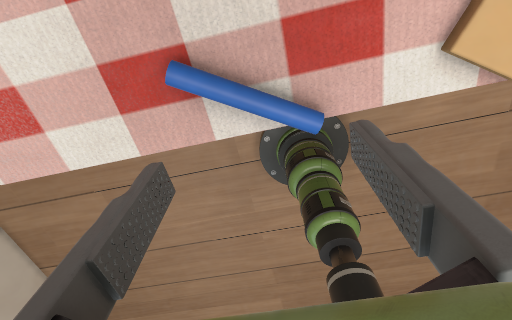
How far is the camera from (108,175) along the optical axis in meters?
1.340

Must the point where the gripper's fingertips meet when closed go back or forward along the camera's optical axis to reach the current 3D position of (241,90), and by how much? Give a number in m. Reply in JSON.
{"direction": "forward", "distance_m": 0.198}

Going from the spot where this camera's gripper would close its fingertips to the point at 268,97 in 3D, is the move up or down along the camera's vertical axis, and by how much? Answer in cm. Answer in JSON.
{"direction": "up", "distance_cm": 8.5}

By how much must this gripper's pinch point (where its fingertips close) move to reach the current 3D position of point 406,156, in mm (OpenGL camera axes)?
(56, 1, 51)

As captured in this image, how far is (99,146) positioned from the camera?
0.417 m

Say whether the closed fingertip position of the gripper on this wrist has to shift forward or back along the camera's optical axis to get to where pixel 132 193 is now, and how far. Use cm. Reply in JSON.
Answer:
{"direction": "back", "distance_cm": 2.6}

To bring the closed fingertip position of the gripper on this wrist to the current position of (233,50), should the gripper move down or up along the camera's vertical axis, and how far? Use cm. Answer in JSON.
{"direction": "up", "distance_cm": 14.8}

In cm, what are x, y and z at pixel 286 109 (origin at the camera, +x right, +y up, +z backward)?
(4.2, 6.9, -35.4)

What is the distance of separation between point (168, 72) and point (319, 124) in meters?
0.213

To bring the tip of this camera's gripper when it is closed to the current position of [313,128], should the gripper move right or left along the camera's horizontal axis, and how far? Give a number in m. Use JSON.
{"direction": "right", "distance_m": 0.082}

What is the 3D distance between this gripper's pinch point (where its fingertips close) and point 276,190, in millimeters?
1251

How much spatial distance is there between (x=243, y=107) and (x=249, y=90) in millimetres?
24

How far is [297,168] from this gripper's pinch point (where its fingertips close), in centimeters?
80.9

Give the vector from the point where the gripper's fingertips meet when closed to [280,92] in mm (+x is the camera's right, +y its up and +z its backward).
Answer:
(36, 98, -228)

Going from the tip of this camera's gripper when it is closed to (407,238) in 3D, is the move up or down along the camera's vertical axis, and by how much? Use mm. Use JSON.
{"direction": "down", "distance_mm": 27}

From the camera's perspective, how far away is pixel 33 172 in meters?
0.441

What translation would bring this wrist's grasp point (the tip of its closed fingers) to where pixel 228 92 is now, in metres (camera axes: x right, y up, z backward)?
(-0.036, 0.089, -0.195)

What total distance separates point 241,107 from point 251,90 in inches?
1.04

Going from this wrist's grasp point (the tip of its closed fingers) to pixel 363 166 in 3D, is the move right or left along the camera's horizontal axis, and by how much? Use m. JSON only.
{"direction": "right", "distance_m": 0.052}

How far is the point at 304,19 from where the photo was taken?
1.081 ft
